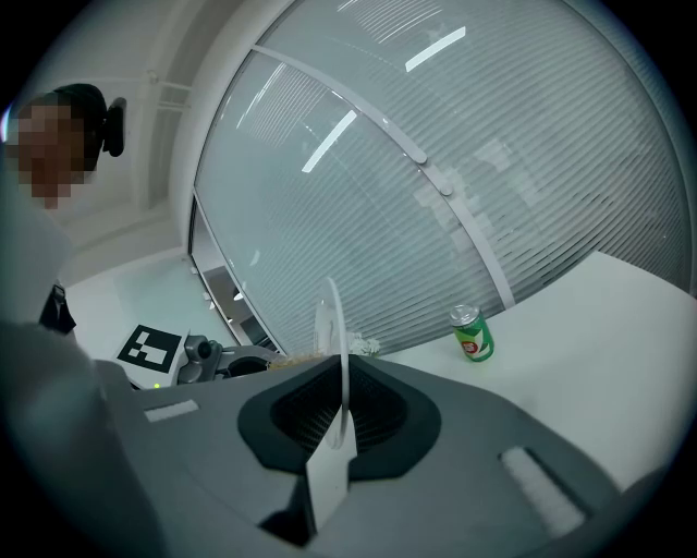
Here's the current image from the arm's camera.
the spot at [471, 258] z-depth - 360 millimeters
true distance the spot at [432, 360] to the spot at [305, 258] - 532 millimeters
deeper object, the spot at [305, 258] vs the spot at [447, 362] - the spot at [305, 258]
